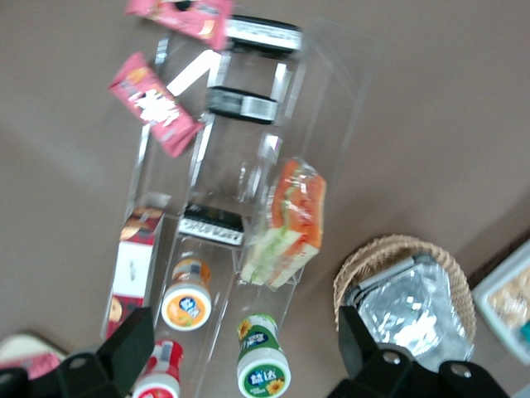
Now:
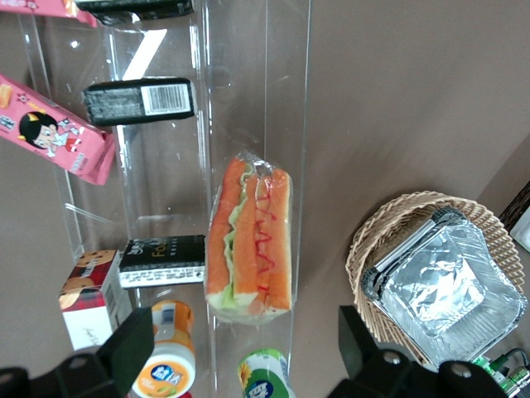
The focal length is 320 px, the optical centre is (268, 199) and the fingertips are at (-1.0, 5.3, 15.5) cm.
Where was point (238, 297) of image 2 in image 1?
[288, 234]
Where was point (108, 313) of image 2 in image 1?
[151, 253]
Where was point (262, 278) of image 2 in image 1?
[304, 229]
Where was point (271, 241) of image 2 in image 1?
[310, 212]
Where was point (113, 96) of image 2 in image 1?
[228, 96]
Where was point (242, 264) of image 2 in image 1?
[293, 217]
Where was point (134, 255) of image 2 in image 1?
[193, 211]
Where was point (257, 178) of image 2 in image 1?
[305, 175]
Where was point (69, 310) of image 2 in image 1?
[127, 241]
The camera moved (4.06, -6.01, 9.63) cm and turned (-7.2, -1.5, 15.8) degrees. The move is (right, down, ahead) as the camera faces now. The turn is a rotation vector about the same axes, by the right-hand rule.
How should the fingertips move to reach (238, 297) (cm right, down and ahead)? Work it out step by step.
Match in image 1: (288, 234)
Lens distortion: small
Without the rotation = (288, 234) rotated by (7.2, 1.5, -15.8) degrees = (299, 186)
Parallax in y = 186 - 297 = -111 px
Pixels from centre = 186 - 199 = -13 px
Depth = (focal length * move down - pixels from centre * move ahead) / parallax = (320 * (-6.01) - (-13) * 9.63) / (-111) = (-1923.2 - (-125.19)) / (-111) = -1798.01 / (-111) = 16.2 cm
Right of the camera = (x - centre x) * depth / focal length = (238 - 268) * 16.2 / 320 = -1.5 cm
Down from the camera = (y - centre y) * depth / focal length = (297 - 199) * 16.2 / 320 = 5.0 cm
From the fingertips = (right, down, depth) - fingertips = (-1.5, 5.0, 16.2) - (-1.0, 5.3, 15.5) = (-0.5, -0.3, 0.7) cm
Is that point where the fingertips would close? maybe
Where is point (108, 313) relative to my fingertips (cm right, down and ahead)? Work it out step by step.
Match in image 1: (151, 253)
Lens distortion: small
Without the rotation = (151, 253) rotated by (7.2, 1.5, -15.8) degrees = (176, 240)
Parallax in y = 240 - 313 = -73 px
Pixels from centre = 240 - 199 = 41 px
Depth = (focal length * move down - pixels from centre * move ahead) / parallax = (320 * (-6.01) - 41 * 9.63) / (-73) = (-1923.2 - 394.83) / (-73) = -2318.03 / (-73) = 31.8 cm
Right of the camera = (x - centre x) * depth / focal length = (108 - 268) * 31.8 / 320 = -15.9 cm
Down from the camera = (y - centre y) * depth / focal length = (313 - 199) * 31.8 / 320 = 11.3 cm
From the fingertips = (right, down, depth) - fingertips = (-15.9, 11.3, 31.8) - (-1.0, 5.3, 15.5) = (-14.9, 6.0, 16.3) cm
Is that point where the fingertips would close? no
